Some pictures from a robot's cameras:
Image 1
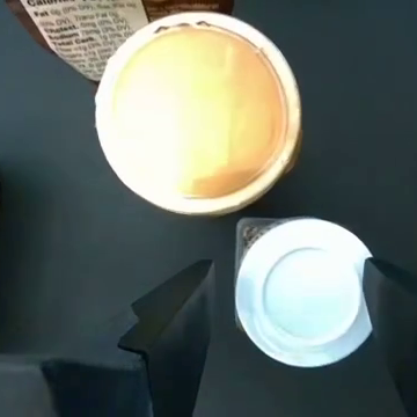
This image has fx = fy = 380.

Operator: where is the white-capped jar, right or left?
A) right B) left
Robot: A
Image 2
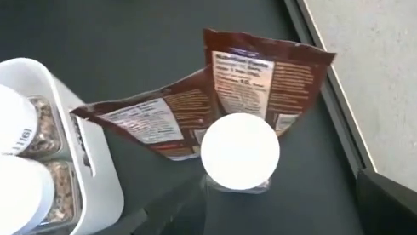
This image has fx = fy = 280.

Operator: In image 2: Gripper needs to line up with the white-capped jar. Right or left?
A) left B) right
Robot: A
